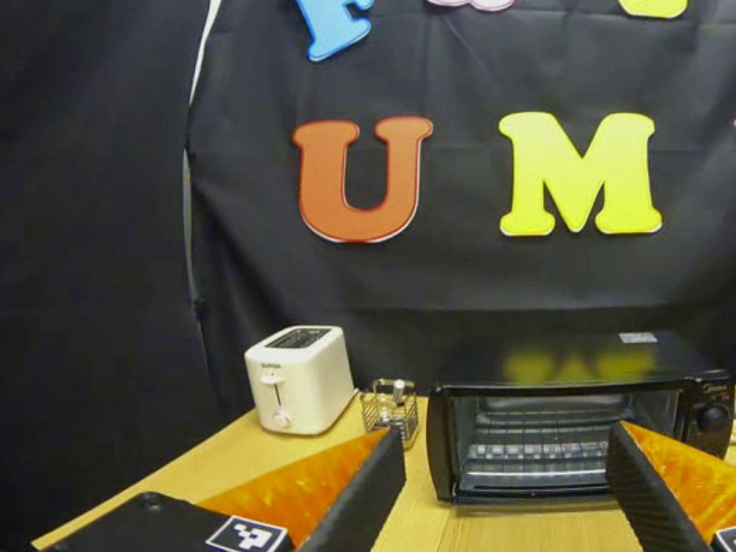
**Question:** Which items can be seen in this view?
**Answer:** The view shows a white toaster, a small wire basket, a black countertop oven, a wooden table, and colourful letters on a black backdrop.

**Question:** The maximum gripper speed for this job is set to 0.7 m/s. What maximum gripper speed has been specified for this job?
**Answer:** 0.7 m/s

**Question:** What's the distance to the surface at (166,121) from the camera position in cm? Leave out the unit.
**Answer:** 92.2

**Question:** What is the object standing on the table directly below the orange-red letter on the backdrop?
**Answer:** It is a white toaster with a slot in its top.

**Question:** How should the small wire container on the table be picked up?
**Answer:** Grip it gently and keep it upright.

